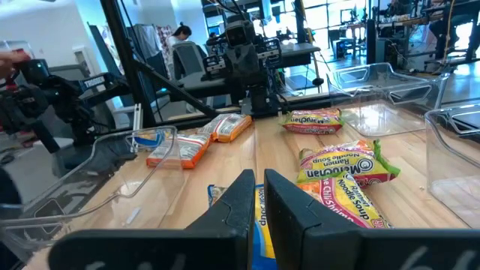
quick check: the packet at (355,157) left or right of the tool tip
Right
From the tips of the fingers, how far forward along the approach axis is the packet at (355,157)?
23.6 cm
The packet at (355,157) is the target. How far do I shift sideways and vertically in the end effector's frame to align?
Right 16.8 cm, then down 10.3 cm
